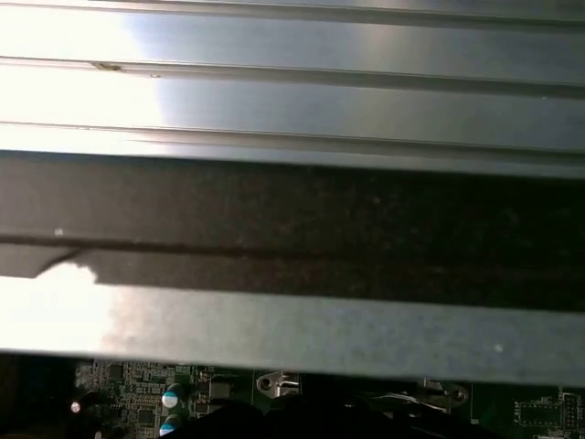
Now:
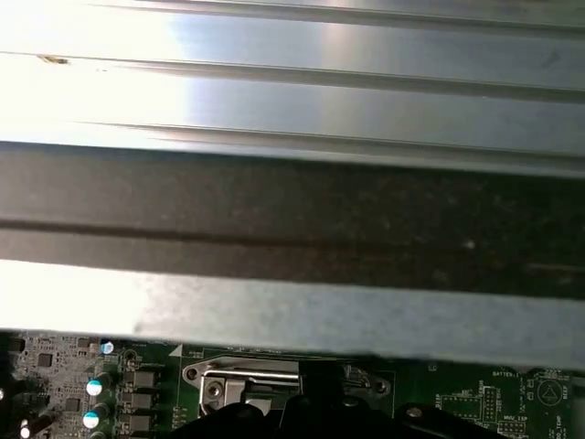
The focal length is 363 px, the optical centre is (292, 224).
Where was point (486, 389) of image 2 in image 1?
[566, 395]
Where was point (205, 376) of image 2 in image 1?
[280, 386]
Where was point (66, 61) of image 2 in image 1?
[119, 68]
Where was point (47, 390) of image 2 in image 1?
[118, 402]
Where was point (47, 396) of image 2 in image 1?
[119, 408]
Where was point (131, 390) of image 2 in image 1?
[204, 402]
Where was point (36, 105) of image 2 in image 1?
[90, 113]
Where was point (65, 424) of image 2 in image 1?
[138, 436]
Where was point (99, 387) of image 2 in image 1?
[174, 398]
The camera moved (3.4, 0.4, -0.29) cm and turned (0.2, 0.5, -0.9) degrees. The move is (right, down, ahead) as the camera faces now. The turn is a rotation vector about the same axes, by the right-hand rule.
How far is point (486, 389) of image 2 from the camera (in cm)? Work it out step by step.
Same point in image 1: (566, 395)
Lens distortion: small
Without the rotation = (566, 395) rotated by (-0.2, -0.5, 0.9) degrees = (559, 400)
Disparity in x = 559 - 486 = 73 px
Pixels from centre = 559 - 292 = 267 px
Depth = (focal length · move right - pixels from centre · move ahead) / disparity = (363 · 3.4 - 267 · (-0.29)) / 73 = (1234.2 - (-77.43)) / 73 = 1311.63 / 73 = 18.0 cm
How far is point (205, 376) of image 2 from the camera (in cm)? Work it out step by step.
Same point in image 1: (280, 386)
Lens distortion: small
Without the rotation = (280, 386) rotated by (-0.2, -0.5, 0.9) degrees = (274, 387)
Disparity in x = 274 - 205 = 69 px
Pixels from centre = 274 - 292 = -18 px
Depth = (focal length · move right - pixels from centre · move ahead) / disparity = (363 · 3.4 - (-18) · (-0.29)) / 69 = (1234.2 - 5.22) / 69 = 1228.98 / 69 = 17.8 cm
